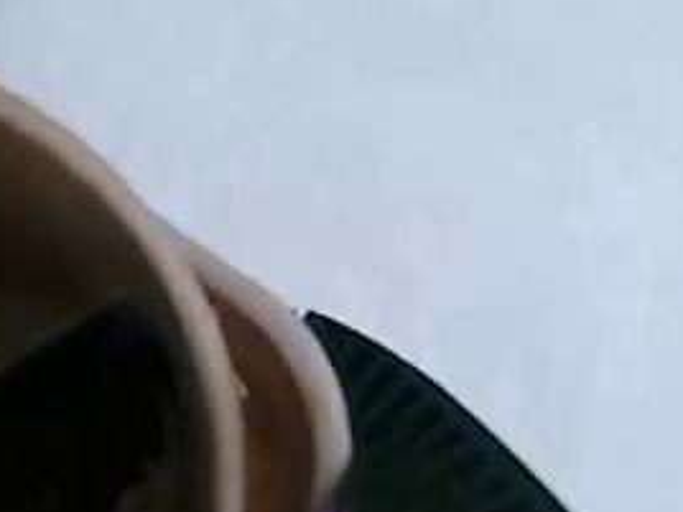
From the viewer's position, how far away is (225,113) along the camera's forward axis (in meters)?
0.272

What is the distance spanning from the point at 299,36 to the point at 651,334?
11.0cm

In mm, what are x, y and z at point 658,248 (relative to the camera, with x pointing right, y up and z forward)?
(76, 2, 285)

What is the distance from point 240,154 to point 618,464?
112mm

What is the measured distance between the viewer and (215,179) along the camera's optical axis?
26.8 centimetres

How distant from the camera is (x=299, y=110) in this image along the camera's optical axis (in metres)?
0.275

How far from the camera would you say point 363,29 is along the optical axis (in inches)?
11.10

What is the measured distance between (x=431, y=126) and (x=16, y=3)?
4.13 inches

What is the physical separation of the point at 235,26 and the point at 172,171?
0.040m

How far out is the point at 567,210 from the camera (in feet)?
0.927

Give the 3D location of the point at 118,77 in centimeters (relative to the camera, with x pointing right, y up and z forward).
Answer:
(-5.3, 4.2, 26.9)

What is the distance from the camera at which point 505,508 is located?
100 millimetres

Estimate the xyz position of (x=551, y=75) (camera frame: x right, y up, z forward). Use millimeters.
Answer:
(52, 45, 288)

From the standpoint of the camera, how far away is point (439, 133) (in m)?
0.280

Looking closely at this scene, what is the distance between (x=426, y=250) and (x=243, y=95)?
0.188 ft

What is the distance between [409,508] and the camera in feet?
0.326

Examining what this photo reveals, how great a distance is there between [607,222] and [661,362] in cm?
3.5

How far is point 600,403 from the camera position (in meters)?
0.276
